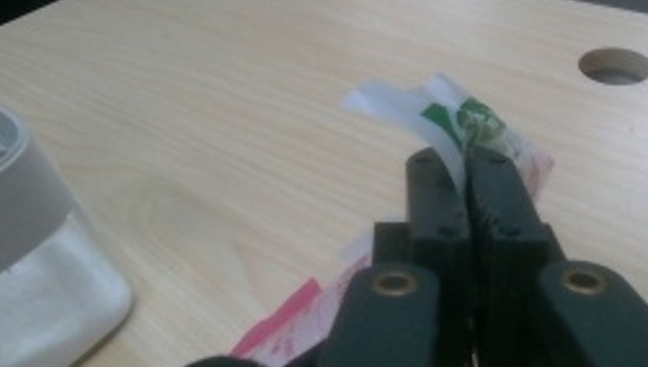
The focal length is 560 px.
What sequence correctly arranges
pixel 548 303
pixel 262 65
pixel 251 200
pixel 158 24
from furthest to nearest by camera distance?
pixel 158 24 > pixel 262 65 > pixel 251 200 > pixel 548 303

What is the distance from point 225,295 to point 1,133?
12.1cm

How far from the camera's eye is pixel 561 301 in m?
0.06

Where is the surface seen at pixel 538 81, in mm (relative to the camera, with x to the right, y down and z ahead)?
(148, -70, 368)

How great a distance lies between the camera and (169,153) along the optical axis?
0.39 m

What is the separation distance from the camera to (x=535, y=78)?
1.222 feet

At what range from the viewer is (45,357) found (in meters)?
0.26

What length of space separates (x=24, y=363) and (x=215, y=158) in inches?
6.22

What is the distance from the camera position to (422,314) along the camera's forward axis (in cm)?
6.3

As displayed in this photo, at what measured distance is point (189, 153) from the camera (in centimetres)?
38.7

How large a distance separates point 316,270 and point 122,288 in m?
0.09

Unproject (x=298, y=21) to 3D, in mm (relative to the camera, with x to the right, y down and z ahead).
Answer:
(-22, -145, 505)

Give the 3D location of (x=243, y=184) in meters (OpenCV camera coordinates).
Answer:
(-0.047, 0.000, 0.351)

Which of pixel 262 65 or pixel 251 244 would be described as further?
pixel 262 65

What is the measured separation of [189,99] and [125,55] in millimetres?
116

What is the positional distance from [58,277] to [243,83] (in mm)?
226

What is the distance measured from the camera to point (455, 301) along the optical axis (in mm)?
78

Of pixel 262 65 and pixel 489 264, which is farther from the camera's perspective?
pixel 262 65

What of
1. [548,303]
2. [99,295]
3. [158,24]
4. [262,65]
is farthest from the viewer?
[158,24]

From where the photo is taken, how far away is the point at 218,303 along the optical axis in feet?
0.94

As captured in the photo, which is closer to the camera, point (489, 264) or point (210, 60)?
point (489, 264)

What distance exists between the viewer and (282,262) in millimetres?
297

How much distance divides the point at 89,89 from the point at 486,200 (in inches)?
17.96
